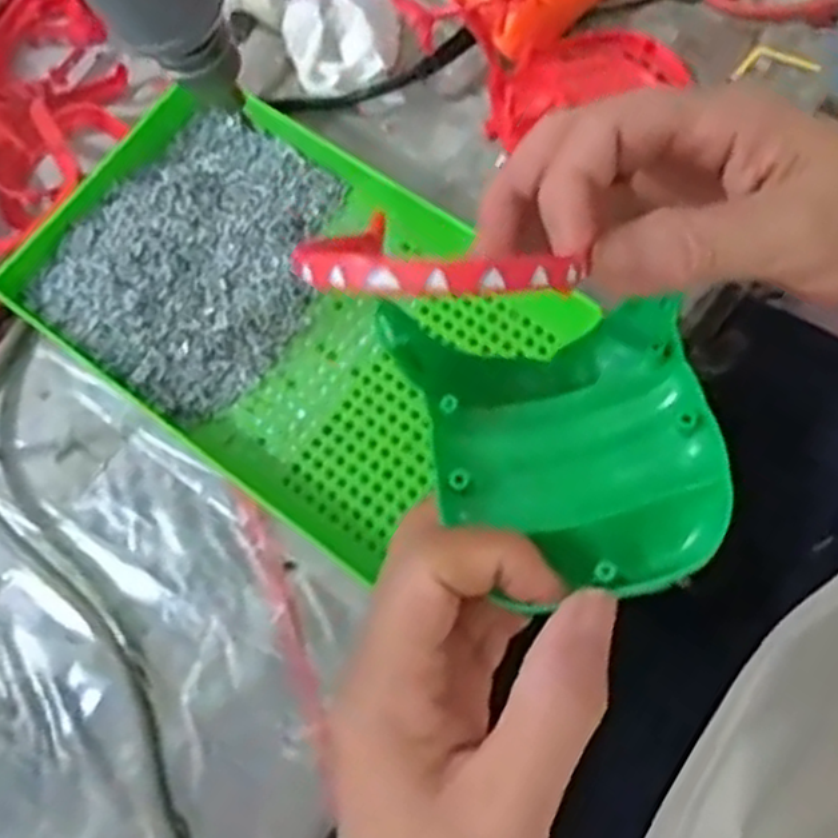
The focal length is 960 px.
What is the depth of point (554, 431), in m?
0.264
